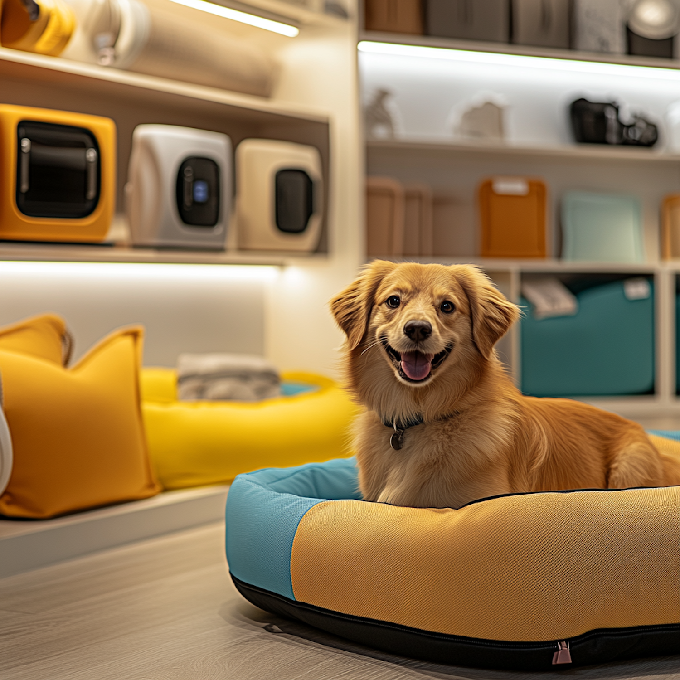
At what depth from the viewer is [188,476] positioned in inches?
104

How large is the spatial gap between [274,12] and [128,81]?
87 cm

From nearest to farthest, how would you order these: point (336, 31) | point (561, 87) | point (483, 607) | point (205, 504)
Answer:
point (483, 607), point (205, 504), point (336, 31), point (561, 87)

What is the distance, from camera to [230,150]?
11.8 ft

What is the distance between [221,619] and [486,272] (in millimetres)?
2708

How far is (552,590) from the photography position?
139cm

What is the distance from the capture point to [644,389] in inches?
170

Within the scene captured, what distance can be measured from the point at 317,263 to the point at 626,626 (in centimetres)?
252

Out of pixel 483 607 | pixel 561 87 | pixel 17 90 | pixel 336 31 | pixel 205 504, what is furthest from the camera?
pixel 561 87

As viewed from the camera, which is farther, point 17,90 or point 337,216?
point 337,216

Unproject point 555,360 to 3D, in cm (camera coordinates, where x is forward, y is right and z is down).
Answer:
(420, 108, 10)

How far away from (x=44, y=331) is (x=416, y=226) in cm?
211

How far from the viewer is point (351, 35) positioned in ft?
11.9

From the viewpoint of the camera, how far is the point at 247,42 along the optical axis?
3906 mm

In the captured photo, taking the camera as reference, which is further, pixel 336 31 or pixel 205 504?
pixel 336 31

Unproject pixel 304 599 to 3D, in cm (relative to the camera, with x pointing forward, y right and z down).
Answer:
(159, -7, 49)

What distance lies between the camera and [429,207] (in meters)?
4.14

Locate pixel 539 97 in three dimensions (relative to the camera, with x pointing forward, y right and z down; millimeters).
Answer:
(4617, 1100, -1337)

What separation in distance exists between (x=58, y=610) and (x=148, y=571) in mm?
328

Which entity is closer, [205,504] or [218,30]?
[205,504]

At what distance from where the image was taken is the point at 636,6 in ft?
13.9

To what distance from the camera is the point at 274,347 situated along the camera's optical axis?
13.4 feet

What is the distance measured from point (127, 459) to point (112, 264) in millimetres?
1310
